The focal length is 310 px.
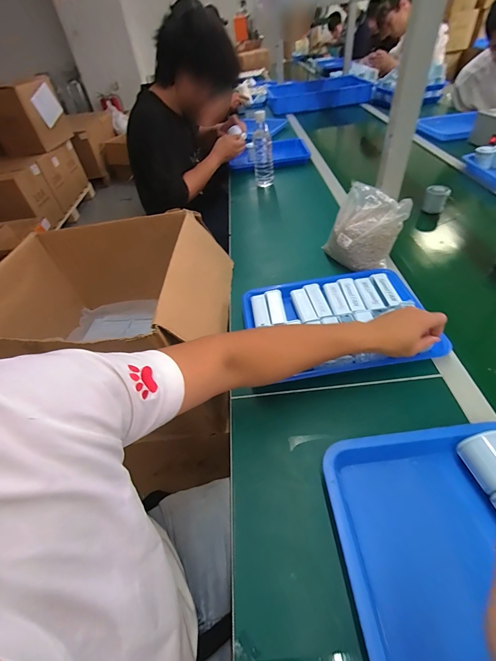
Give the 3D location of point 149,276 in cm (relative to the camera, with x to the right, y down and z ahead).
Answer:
(-29.7, -16.1, 92.0)

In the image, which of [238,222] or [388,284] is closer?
[388,284]

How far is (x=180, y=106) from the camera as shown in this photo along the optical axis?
3.719ft

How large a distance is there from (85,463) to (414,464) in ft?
1.297

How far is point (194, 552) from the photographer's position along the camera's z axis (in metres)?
0.490

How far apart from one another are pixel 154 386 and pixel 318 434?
0.891ft

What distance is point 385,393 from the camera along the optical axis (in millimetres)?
494

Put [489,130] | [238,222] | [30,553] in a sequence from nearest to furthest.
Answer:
[30,553] → [238,222] → [489,130]

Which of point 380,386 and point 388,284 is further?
point 388,284

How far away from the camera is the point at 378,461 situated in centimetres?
41.7

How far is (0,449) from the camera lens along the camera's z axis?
7.24 inches

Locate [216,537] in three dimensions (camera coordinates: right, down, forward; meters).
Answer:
(-0.051, 0.336, 0.497)

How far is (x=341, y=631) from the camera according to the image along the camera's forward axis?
31.0 centimetres

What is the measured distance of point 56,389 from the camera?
8.89 inches

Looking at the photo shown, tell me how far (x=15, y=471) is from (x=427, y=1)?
76.4 cm

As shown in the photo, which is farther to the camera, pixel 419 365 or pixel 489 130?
pixel 489 130

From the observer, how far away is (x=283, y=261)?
32.05 inches

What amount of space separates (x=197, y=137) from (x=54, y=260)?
87.4cm

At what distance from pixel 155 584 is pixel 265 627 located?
0.422ft

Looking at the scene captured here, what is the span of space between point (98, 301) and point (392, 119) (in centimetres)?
88.2

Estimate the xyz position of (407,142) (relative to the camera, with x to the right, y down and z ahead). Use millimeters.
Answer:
(314, -370, 604)

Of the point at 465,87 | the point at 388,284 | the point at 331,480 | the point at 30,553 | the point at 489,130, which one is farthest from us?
the point at 465,87

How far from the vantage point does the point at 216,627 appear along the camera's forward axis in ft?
1.403
